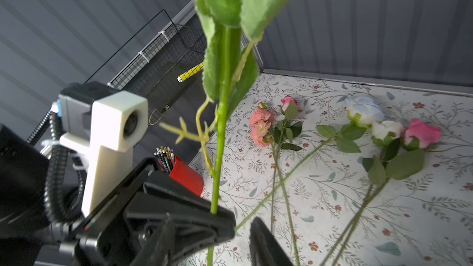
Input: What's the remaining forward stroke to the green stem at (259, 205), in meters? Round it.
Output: 0.27 m
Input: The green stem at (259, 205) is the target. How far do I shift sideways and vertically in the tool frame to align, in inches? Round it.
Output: 5 in right and 12 in down
